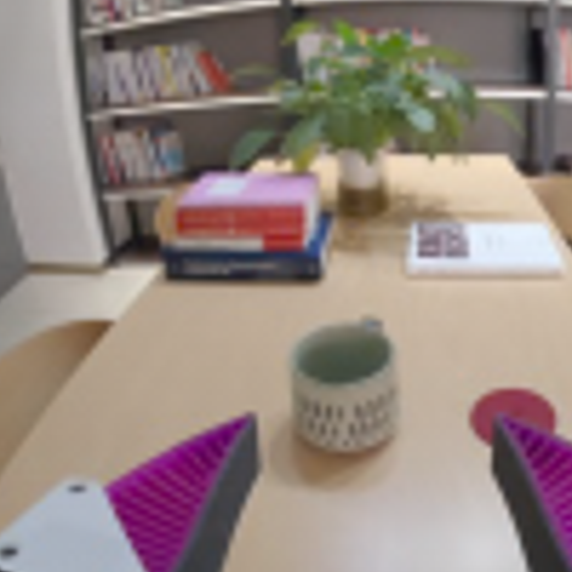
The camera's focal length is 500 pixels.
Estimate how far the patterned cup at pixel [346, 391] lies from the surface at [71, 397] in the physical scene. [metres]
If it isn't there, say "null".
0.345 metres.
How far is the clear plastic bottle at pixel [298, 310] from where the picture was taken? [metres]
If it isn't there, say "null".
null
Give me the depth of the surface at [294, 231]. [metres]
0.722 metres.
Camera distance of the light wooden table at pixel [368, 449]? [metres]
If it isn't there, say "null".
0.446 metres.
